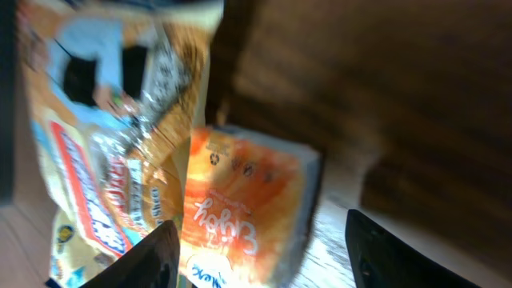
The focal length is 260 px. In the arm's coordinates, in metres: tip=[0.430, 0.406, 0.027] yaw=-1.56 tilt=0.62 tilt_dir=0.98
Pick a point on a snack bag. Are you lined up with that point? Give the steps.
Snack bag: at (253, 172)
Where the gripper would land if lowered vertically: (253, 238)
Error right in the image ≈ -0.001 m
Error up in the image ≈ 0.024 m
Image right, in the arm's axes = (cos(yaw), sin(yaw)) = (cos(-1.56), sin(-1.56)) = (0.011, -1.000)
Image up, in the arm's axes = (-sin(yaw), cos(yaw)) = (1.000, 0.011)
Move = error right · image right + error up · image up = -0.001 · (0.011, -1.000) + 0.024 · (1.000, 0.011) = (0.024, 0.001) m
Target = tip + move = (0.430, 0.406) + (0.024, 0.001) = (0.454, 0.407) m
Length of the move = √(0.024² + 0.001²) = 0.024 m
Lined up (within 0.02 m)? 0.024 ≥ 0.02, so no
